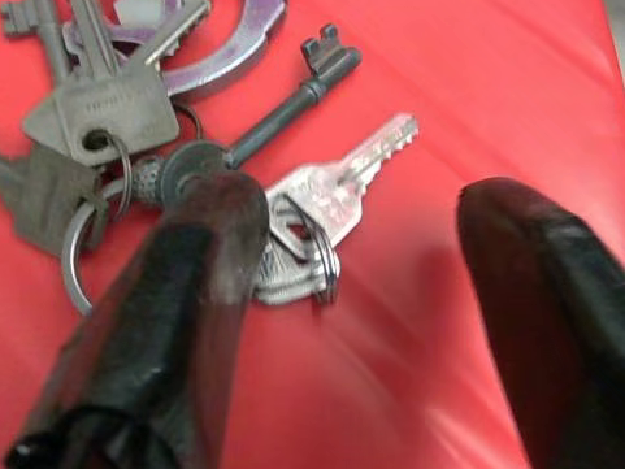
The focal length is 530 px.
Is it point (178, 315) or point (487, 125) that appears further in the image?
point (487, 125)

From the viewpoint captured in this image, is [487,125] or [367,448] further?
[487,125]

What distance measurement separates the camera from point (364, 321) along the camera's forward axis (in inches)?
4.28

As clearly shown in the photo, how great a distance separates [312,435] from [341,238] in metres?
0.040

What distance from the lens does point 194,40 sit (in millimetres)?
138

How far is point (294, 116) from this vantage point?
0.408 feet

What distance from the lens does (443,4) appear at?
0.483ft

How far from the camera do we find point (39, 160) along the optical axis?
109 millimetres

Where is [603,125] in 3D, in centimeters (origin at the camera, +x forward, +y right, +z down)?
(13.2, 7.7, -2.9)

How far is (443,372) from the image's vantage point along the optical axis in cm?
10.4

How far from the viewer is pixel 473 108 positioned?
0.133 metres

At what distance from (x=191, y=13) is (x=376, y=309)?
0.085 meters

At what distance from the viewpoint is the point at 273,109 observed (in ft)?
0.429

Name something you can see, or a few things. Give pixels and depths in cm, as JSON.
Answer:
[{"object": "purple tool-shaped fob", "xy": [207, 9], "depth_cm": 13.2}]

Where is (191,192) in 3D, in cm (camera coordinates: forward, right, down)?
(9.7, -2.2, -0.8)

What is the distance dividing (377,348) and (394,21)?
92 mm

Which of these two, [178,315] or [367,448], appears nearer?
[178,315]

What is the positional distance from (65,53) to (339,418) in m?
0.105
